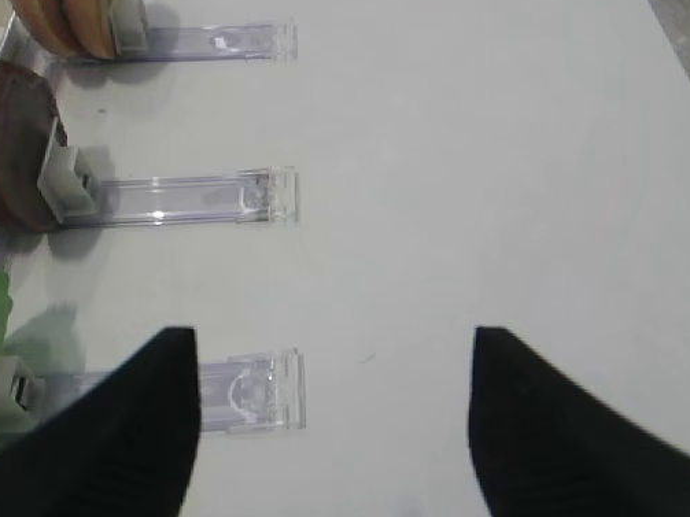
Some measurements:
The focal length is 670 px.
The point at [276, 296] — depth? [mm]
369
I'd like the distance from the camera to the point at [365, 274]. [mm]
376
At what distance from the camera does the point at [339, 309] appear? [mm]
364
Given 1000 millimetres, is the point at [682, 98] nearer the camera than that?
yes
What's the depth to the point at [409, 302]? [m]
0.366
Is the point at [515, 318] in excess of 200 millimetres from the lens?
yes
